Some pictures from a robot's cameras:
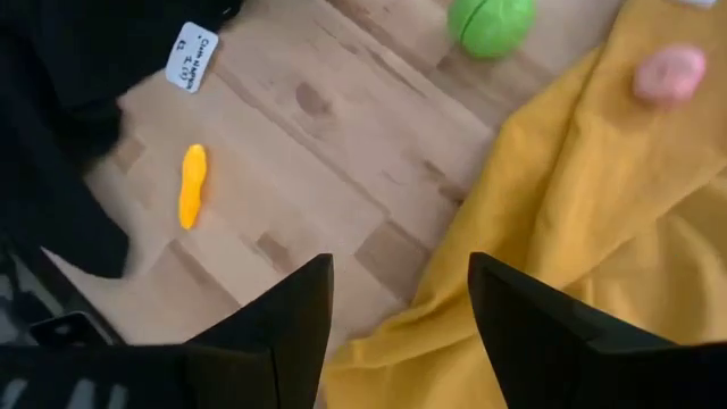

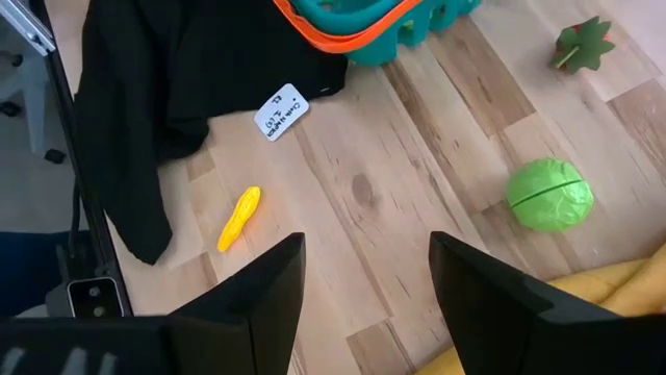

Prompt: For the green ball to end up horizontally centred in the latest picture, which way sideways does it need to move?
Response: left

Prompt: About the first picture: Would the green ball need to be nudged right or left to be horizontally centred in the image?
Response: left

